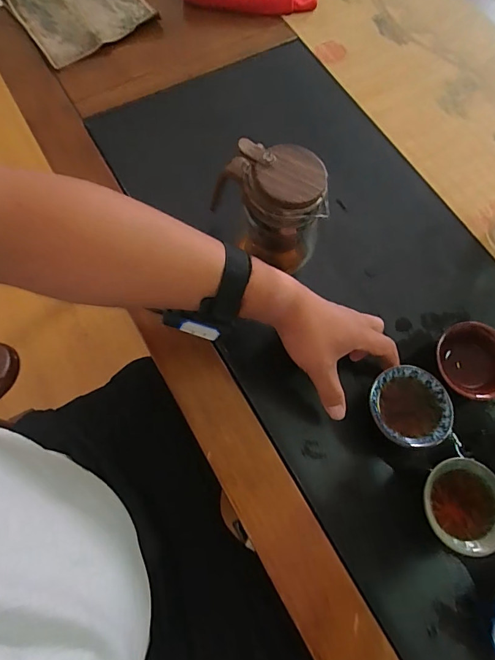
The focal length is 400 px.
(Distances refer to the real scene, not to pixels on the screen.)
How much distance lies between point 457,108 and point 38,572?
0.741 m

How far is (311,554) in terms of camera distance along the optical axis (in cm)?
37.5

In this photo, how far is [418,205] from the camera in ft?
1.751

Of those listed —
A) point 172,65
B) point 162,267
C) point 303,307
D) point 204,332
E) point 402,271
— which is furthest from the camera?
point 172,65

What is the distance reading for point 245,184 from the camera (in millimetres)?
379

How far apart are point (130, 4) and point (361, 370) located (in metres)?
0.668

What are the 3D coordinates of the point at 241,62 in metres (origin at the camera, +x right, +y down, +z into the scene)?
(-0.008, -0.408, 0.612)

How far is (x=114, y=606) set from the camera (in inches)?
12.44

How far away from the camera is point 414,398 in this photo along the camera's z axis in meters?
0.425

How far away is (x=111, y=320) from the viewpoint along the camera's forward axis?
1.238 m

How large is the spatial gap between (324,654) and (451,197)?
0.549 metres

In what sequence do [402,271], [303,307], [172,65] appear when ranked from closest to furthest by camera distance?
1. [303,307]
2. [402,271]
3. [172,65]

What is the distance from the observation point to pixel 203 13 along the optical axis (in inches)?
25.90

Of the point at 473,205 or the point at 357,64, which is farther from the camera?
the point at 357,64

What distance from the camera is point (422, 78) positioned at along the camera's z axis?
605mm

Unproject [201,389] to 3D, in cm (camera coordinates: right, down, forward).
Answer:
(-5.0, 6.6, 43.8)

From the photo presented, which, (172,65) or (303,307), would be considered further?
(172,65)

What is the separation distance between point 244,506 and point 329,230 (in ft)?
1.190

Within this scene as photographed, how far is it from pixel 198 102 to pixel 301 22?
23.6cm

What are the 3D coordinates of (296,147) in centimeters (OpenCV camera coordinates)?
(4.8, -17.8, 38.9)

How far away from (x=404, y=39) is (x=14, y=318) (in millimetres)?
1159

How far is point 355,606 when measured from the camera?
0.360m

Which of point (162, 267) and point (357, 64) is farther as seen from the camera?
point (357, 64)
